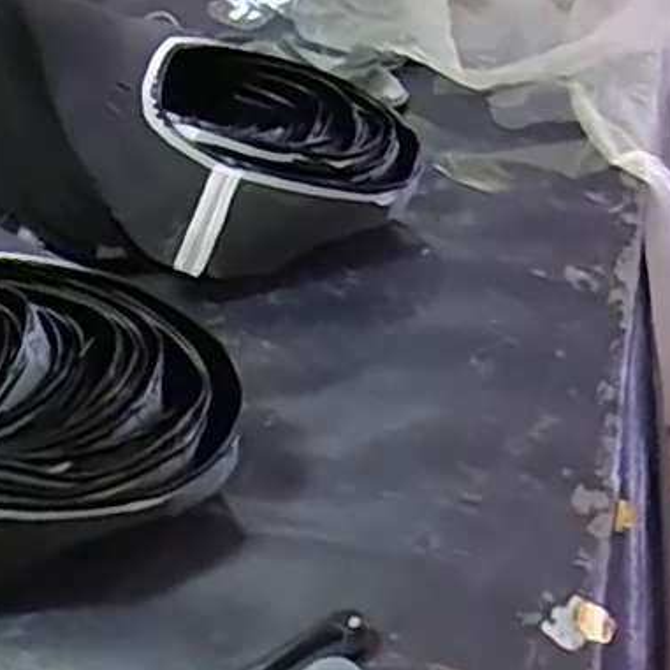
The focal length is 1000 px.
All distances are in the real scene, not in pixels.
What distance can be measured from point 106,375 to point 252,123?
0.223m

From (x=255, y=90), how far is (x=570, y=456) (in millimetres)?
296

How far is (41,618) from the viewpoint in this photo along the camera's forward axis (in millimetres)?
430

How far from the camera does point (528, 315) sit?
1.765 feet

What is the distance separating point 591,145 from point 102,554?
1.341ft

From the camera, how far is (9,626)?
1.403ft

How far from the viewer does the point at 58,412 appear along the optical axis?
438 millimetres

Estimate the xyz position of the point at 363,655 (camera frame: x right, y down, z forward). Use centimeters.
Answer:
(1.2, 12.4, 40.8)

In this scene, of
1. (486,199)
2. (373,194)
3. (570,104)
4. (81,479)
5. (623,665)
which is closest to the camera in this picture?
(81,479)

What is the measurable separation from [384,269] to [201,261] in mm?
103

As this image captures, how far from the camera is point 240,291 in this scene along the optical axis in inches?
22.26

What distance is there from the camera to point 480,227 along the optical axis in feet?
1.937

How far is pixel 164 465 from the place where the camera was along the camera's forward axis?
41.9cm

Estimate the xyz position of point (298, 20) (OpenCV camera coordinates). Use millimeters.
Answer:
(-30, -253, 786)

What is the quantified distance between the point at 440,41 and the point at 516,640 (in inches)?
18.47

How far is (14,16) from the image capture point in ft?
1.681

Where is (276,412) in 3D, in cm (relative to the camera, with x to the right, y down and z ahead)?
(-2.7, 3.6, 49.3)

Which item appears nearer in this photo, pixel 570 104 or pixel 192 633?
pixel 192 633

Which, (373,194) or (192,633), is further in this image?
(373,194)

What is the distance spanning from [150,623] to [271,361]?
147 millimetres

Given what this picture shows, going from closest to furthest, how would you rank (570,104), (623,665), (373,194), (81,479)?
(81,479)
(623,665)
(373,194)
(570,104)

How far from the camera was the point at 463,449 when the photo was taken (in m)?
0.476
